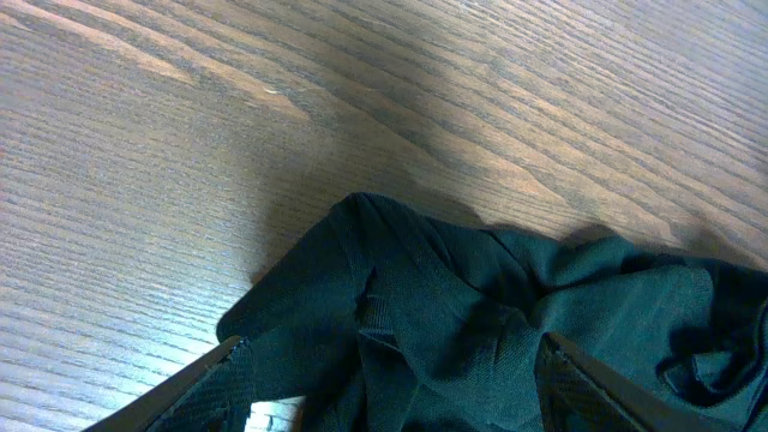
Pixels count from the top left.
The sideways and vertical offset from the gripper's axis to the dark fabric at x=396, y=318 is 0.5 cm to the right and 5.7 cm down.
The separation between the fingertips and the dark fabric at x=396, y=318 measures 9.8 cm.
